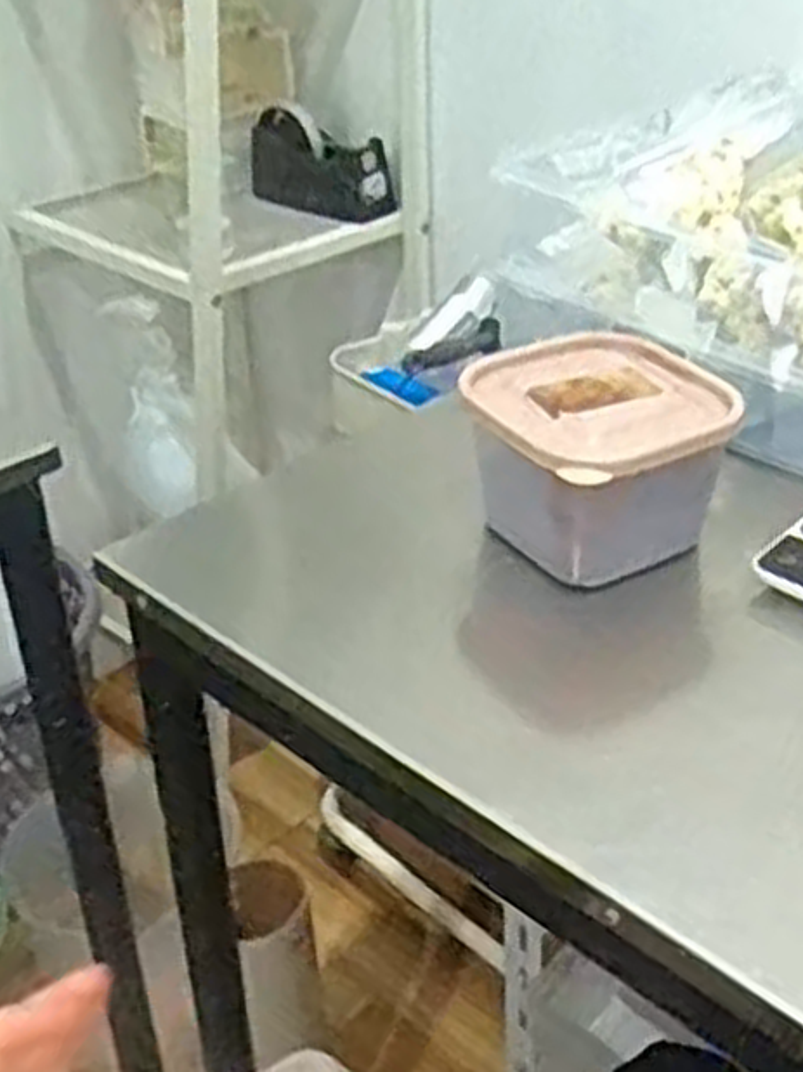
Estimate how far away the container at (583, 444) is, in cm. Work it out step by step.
Opposite edges: (464, 404), (745, 404)
Real size: about 14.7 cm
Size in pixels = 745 - 464 = 281 px
Focal length: about 1300 px
Depth = focal length * real size / size in pixels = 1300 * 14.7 / 281 = 68.0 cm
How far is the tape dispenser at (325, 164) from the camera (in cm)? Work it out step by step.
Opposite edges: (250, 146), (396, 191)
Real size: about 15.9 cm
Size in pixels = sqrt((396 - 250)^2 + (191 - 146)^2) = 153 px
Depth = focal length * real size / size in pixels = 1300 * 15.9 / 153 = 135.1 cm
